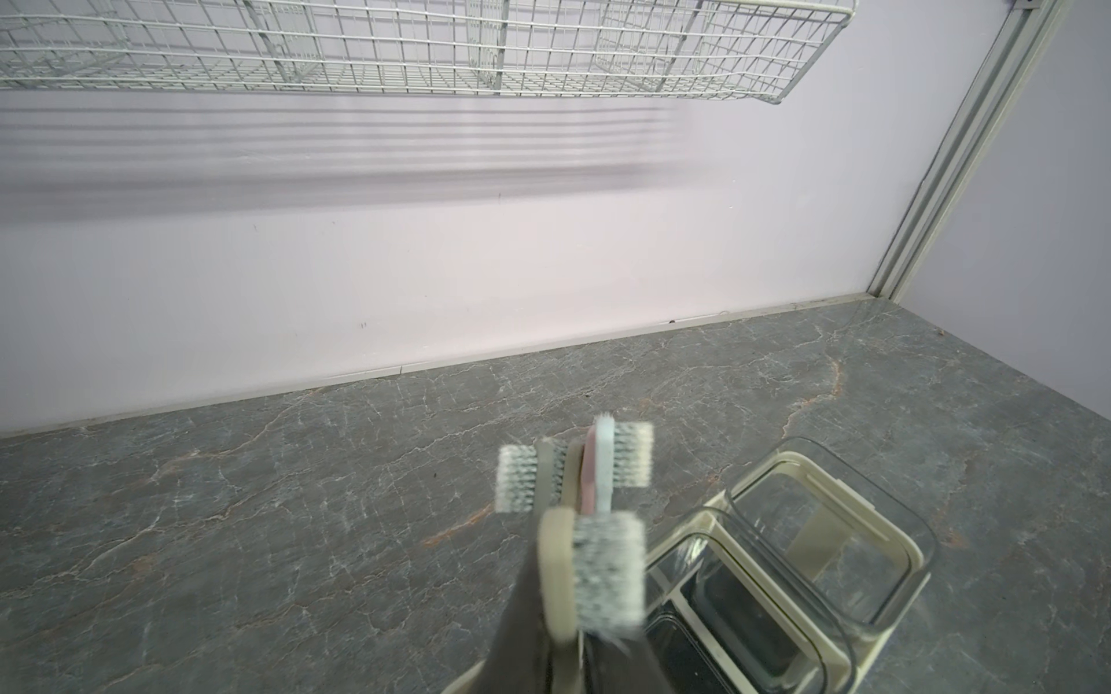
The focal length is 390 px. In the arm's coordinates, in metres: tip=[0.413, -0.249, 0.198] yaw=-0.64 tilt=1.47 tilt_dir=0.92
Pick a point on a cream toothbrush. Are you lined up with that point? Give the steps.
Cream toothbrush: pixel (556, 576)
Where the gripper would land if lowered straight down: (560, 562)
Offset right in the picture ≈ -0.002 m
Offset up in the picture ≈ -0.017 m
Picture right, in the arm's axes = (cos(yaw), sin(yaw)) = (cos(-0.64), sin(-0.64)) = (0.802, -0.597)
Picture up, in the arm's axes = (-sin(yaw), cos(yaw)) = (0.597, 0.802)
Move = offset right * picture right + offset up * picture up = -0.002 * (0.802, -0.597) + (-0.017) * (0.597, 0.802) = (-0.012, -0.012) m
New position = tip + move = (0.413, -0.249) + (-0.012, -0.012) = (0.401, -0.261) m
Distance to move = sqrt((-0.012)^2 + (-0.012)^2) = 0.017 m
Lined up (within 0.02 m)? 0.017 < 0.02, so yes
